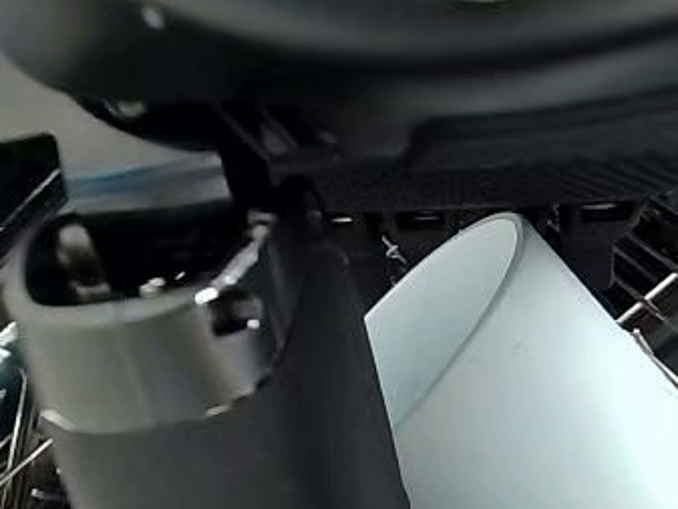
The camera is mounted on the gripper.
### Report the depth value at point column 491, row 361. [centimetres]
9.0 cm

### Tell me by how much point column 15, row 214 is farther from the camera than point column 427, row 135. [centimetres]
13.0 cm

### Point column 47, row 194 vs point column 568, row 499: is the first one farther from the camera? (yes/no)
Yes

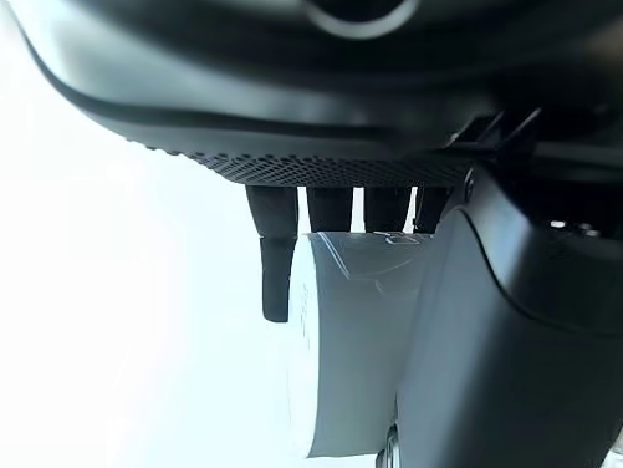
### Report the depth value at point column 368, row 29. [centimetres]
4.6 cm

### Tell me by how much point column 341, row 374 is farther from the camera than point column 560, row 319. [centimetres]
3.9 cm

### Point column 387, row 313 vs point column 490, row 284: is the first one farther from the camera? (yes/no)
Yes

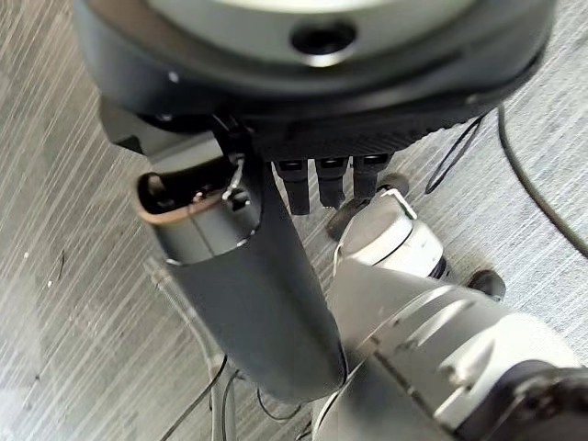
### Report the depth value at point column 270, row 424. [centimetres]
76.5 cm

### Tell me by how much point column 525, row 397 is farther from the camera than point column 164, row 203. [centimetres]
3.3 cm

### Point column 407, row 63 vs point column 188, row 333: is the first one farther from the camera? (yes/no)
No

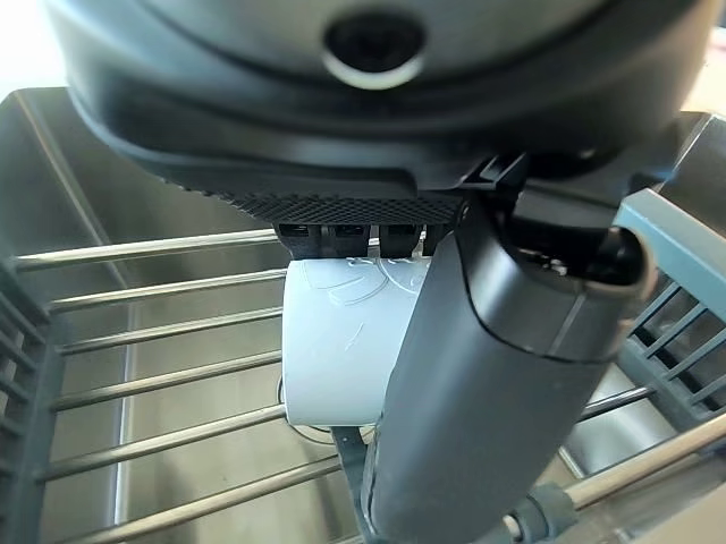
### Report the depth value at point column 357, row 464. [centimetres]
13.3 cm

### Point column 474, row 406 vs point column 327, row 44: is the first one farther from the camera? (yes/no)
Yes

